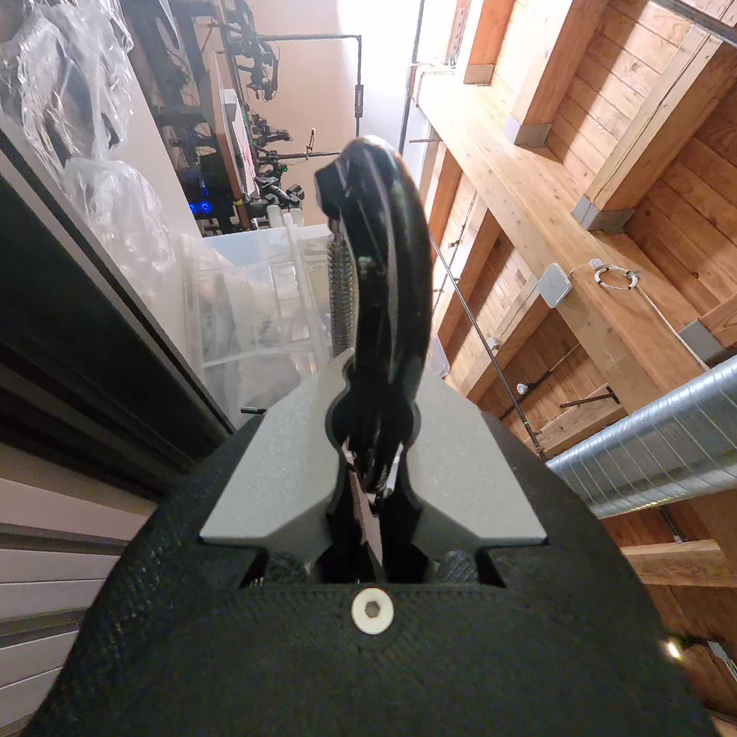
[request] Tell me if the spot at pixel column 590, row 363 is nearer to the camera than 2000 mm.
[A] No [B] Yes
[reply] A
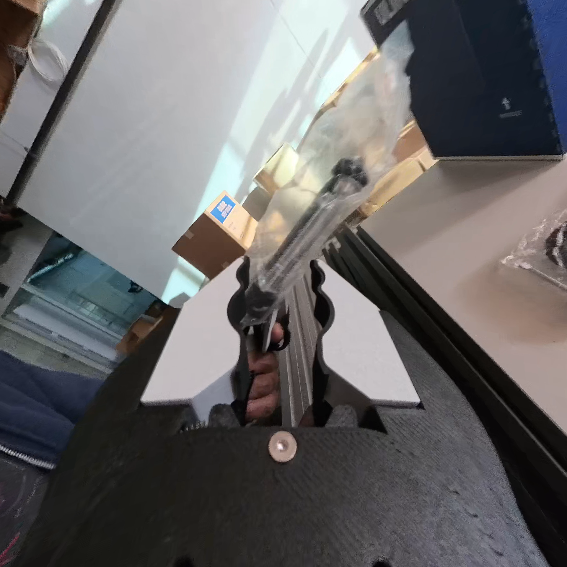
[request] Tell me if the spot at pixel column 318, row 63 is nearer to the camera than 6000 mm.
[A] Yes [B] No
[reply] A
